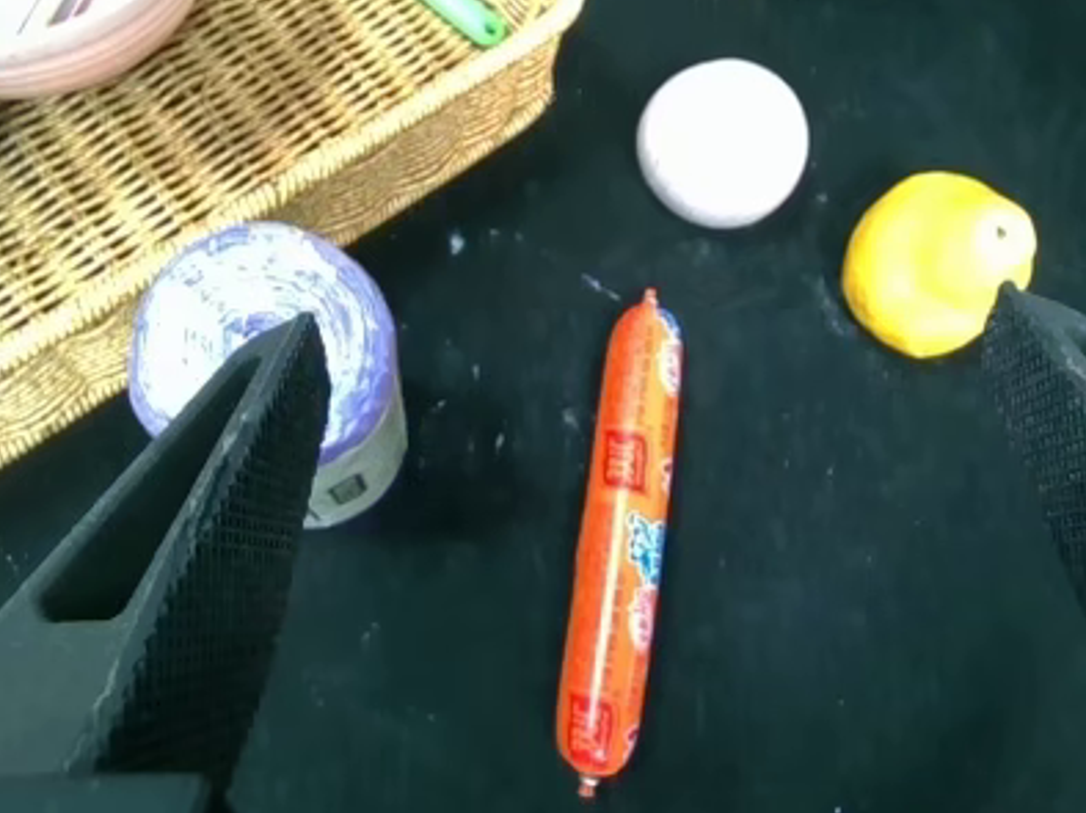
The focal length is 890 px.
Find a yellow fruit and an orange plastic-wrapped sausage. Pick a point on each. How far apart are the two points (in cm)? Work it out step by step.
Yellow fruit: pixel (941, 243), depth ≈ 32.5 cm
Orange plastic-wrapped sausage: pixel (640, 387), depth ≈ 32.2 cm
Difference in the image plane ≈ 12.2 cm
Depth difference = 32.5 - 32.2 = 0.3 cm
Total distance = sqrt(difference in the image plane^2 + depth difference^2) = sqrt(12.2^2 + 0.3^2) = 12.2 cm
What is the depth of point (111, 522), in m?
0.09
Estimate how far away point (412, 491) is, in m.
0.32
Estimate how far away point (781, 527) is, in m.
0.34
